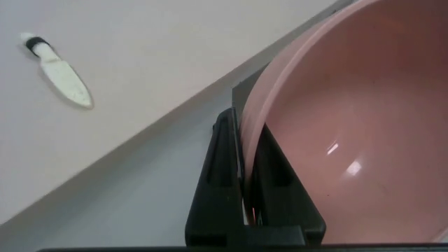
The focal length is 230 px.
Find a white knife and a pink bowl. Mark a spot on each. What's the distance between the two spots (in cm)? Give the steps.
White knife: at (63, 76), depth ≈ 25.2 cm
Pink bowl: at (347, 99), depth ≈ 14.4 cm
Difference across the image ≈ 25.8 cm
Depth difference = 25.2 - 14.4 = 10.8 cm
Distance = sqrt(difference across the image^2 + depth difference^2) = sqrt(25.8^2 + 10.8^2) = 28.0 cm
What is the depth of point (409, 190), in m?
0.14
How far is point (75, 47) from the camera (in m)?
0.31
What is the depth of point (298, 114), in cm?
13.8
